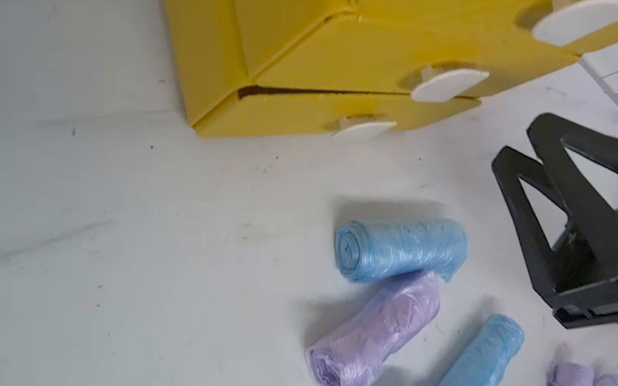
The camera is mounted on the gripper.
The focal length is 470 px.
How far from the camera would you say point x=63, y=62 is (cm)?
25.9

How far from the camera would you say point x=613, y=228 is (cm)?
19.2

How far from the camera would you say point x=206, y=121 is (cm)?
26.2

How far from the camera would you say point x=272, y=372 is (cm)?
28.6

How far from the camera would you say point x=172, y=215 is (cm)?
27.3

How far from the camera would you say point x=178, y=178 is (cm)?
27.7

